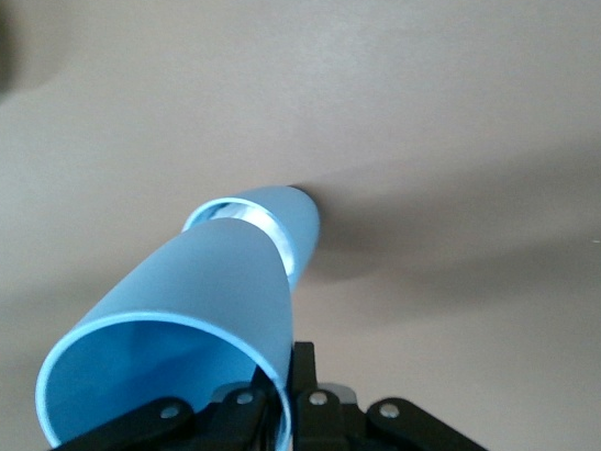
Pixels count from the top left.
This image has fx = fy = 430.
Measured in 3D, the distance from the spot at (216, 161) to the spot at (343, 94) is 13 centimeters.
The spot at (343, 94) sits 33 centimeters from the camera.
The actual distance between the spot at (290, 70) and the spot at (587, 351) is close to 32 centimeters.
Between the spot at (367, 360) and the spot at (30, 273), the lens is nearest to the spot at (367, 360).
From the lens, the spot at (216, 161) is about 38 centimeters away.
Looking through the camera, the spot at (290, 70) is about 33 centimeters away.
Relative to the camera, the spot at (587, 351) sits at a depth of 32 centimeters.
